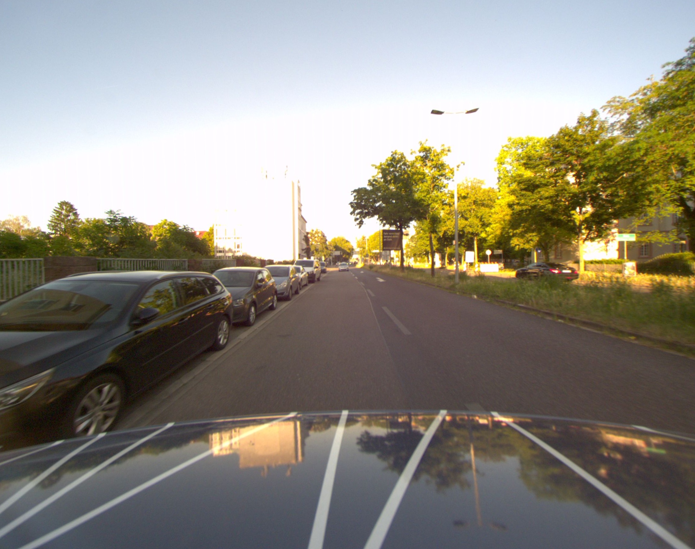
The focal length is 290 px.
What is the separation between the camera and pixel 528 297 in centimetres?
868

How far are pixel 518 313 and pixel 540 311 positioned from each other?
0.59m

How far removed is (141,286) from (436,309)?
26.2 feet

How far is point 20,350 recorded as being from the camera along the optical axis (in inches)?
104

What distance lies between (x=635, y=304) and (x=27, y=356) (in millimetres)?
10533

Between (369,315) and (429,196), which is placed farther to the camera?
(429,196)

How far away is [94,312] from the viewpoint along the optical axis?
3.94 m

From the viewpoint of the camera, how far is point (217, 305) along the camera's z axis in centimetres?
532

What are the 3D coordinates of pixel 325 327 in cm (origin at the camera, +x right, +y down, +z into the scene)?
(-57, 135, 756)

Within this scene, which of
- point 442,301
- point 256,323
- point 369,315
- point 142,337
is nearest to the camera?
point 142,337

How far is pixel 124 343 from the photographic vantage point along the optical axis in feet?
10.1

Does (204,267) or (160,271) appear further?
(204,267)

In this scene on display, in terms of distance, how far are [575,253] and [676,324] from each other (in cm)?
3734

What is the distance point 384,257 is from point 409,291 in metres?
32.1

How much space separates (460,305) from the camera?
1015cm

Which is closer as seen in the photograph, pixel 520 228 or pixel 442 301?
pixel 442 301

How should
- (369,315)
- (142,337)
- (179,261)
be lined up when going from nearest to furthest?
(142,337) < (369,315) < (179,261)

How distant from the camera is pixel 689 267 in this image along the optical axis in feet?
63.3

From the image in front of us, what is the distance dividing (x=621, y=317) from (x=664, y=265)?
75.0 feet

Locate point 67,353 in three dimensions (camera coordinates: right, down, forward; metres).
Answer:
(-2.55, 0.72, 2.64)

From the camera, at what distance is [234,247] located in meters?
78.5

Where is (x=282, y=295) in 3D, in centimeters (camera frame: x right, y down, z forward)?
(-259, 84, 1158)

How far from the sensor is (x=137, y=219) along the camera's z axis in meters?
28.5
